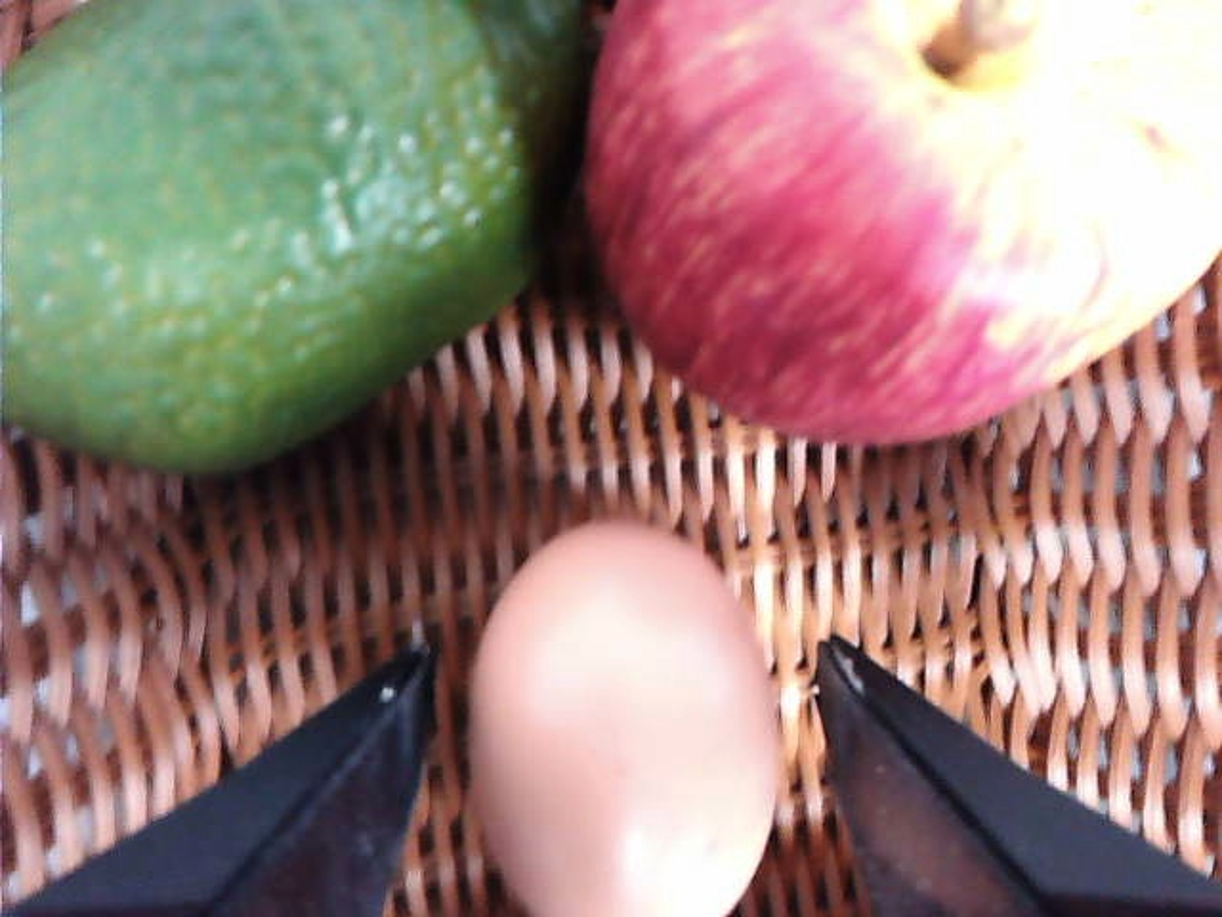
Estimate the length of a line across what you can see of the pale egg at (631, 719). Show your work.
Real span ≈ 4.1 cm
Edge pixels: (470, 719), (776, 719)
Span in pixels = 776 − 470 = 306 px
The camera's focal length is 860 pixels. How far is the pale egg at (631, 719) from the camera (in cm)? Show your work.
Depth = focal length × real span ÷ span in pixels = 860 × 4.1 ÷ 306 = 11.5 cm
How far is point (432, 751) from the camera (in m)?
0.142
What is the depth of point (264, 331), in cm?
9.1
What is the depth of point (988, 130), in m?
0.072
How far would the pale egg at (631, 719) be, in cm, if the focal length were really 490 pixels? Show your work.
Depth = focal length × real span ÷ span in pixels = 490 × 4.1 ÷ 306 = 6.6 cm
